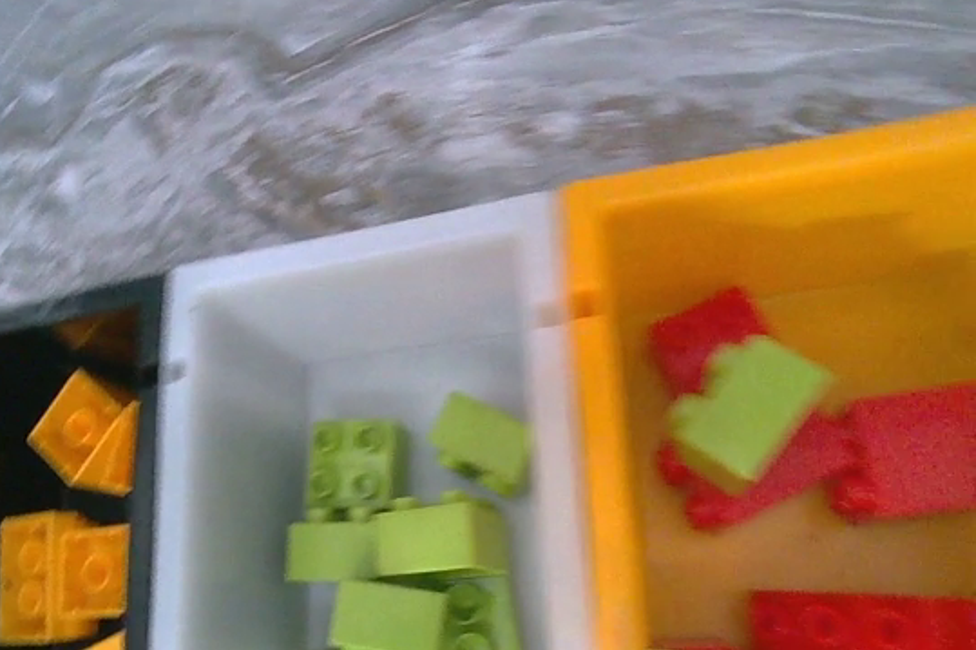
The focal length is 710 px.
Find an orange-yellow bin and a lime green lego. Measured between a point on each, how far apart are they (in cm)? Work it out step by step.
Orange-yellow bin: pixel (844, 232), depth ≈ 19.0 cm
Lime green lego: pixel (732, 430), depth ≈ 16.9 cm
Gap across the image ≈ 6.7 cm
Depth gap = 19.0 − 16.9 = 2.1 cm
Total distance = √(gap across the image² + depth gap²) = √(6.7² + 2.1²) = 7.0 cm
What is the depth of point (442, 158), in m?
0.290
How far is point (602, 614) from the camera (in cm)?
15.8
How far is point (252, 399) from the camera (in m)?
0.244
